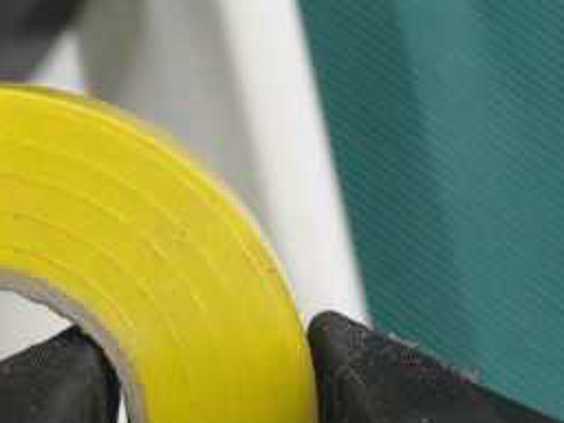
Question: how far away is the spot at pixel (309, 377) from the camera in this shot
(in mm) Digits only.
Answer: 147

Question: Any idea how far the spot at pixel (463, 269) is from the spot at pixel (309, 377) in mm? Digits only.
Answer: 79

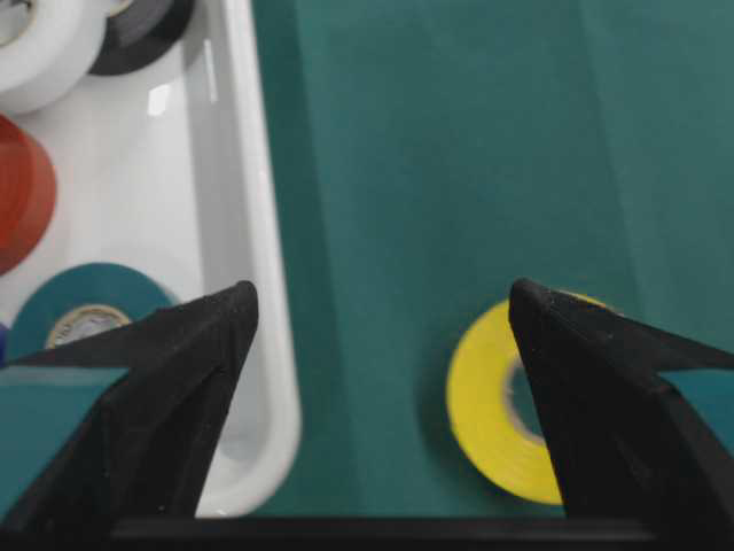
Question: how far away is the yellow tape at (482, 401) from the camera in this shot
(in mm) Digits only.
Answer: 257

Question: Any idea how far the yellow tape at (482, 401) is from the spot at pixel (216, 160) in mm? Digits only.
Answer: 150

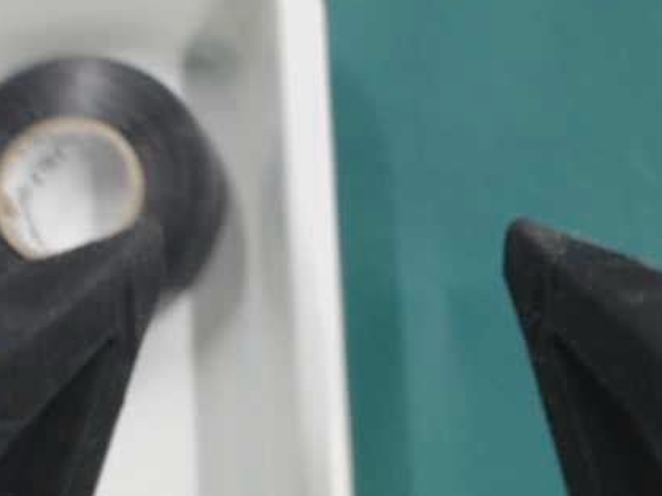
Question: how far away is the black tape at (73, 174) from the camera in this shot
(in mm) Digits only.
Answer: 262

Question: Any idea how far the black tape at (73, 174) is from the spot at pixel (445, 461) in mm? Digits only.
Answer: 119

